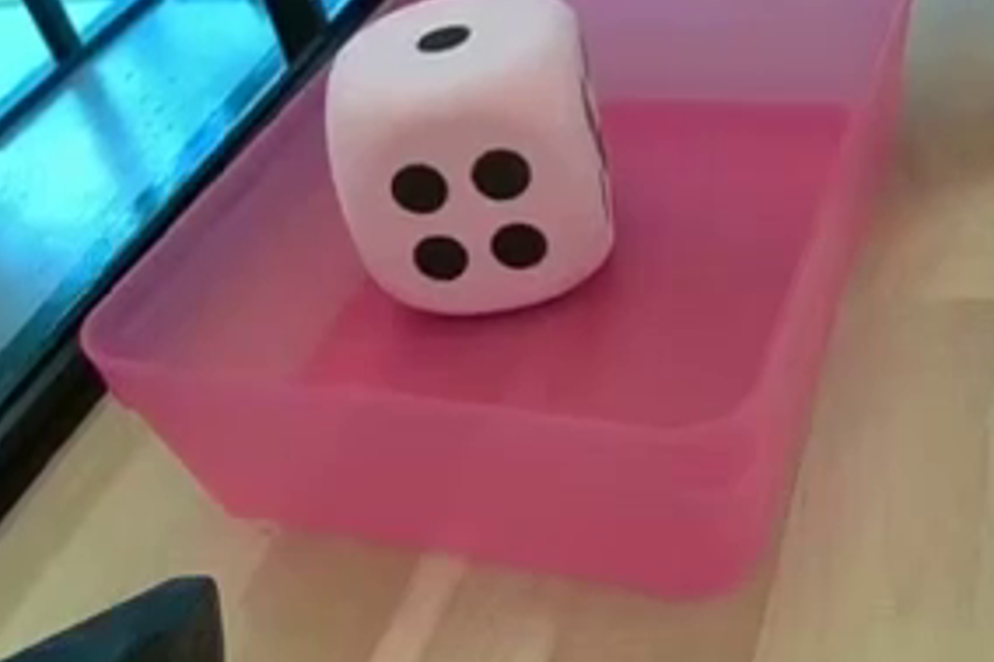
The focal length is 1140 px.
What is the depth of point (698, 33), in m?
0.42
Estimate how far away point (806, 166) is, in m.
0.40
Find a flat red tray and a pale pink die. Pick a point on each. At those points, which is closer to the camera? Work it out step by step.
Flat red tray: pixel (754, 422), depth ≈ 23.3 cm
Pale pink die: pixel (470, 148), depth ≈ 32.5 cm
Depths: 23.3 < 32.5
Closer to the camera: flat red tray
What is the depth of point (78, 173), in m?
2.12
